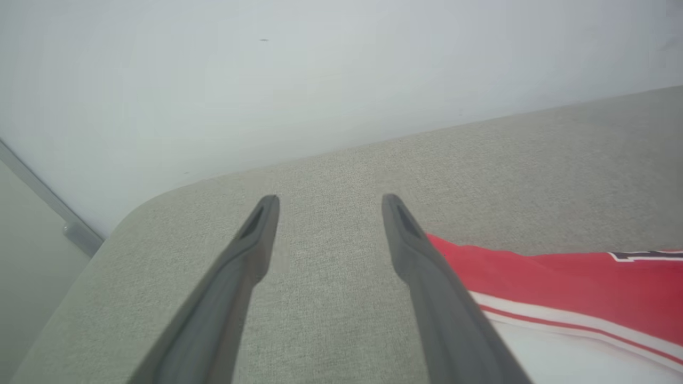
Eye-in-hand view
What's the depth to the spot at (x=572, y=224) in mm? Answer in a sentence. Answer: From the viewpoint of this photo, the spot at (x=572, y=224) is 233 millimetres away.
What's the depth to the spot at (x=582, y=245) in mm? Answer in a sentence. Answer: From the viewpoint of this photo, the spot at (x=582, y=245) is 216 millimetres away.
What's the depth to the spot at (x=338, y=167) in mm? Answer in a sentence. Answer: From the viewpoint of this photo, the spot at (x=338, y=167) is 385 millimetres away.
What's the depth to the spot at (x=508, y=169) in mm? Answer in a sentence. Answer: From the viewpoint of this photo, the spot at (x=508, y=169) is 308 millimetres away.
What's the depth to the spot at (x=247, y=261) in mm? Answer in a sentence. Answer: From the viewpoint of this photo, the spot at (x=247, y=261) is 77 millimetres away.
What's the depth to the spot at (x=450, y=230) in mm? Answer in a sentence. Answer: From the viewpoint of this photo, the spot at (x=450, y=230) is 253 millimetres away.
